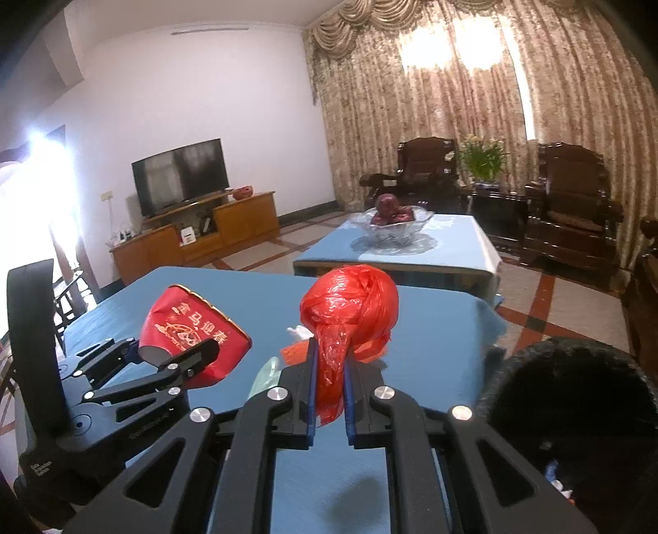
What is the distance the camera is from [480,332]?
35.8 centimetres

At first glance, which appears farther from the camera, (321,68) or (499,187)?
(321,68)

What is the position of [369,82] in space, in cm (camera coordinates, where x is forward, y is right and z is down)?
(263.8, 55.0, -267.9)

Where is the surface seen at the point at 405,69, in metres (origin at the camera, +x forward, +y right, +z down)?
(2.154, 0.921, -2.543)

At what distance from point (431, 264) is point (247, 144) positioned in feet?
10.59

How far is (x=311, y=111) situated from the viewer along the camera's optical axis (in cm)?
343.1

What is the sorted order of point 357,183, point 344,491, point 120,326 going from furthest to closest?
point 357,183
point 120,326
point 344,491

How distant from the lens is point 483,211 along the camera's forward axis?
187.2 cm

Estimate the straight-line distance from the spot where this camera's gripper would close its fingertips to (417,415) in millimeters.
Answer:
69

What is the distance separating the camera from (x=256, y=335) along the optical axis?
1.466 ft

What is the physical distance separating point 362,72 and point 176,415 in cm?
390.5

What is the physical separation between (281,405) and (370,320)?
70 millimetres

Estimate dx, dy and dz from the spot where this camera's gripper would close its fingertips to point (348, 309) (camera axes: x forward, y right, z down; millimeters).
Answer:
(3, 9, -21)

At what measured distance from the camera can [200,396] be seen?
12.46 inches

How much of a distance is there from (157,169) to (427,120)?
3114 millimetres

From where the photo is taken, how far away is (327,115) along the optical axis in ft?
11.38

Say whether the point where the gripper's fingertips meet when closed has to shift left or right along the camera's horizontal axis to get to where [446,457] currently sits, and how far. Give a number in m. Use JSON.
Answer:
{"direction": "right", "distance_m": 0.034}

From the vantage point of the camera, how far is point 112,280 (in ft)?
6.97

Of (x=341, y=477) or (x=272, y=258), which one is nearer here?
(x=341, y=477)

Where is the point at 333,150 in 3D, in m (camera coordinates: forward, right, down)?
(3.718, 0.068, -2.079)

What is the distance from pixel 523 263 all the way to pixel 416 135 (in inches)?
76.43

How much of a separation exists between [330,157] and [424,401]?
4.17 m

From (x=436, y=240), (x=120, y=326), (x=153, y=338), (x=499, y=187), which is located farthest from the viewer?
(x=499, y=187)

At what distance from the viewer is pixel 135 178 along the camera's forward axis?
2010 millimetres

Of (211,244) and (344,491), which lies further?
(211,244)

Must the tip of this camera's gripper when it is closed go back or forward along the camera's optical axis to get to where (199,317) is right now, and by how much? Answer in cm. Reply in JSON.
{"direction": "forward", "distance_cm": 6.3}

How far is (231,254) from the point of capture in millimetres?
2824
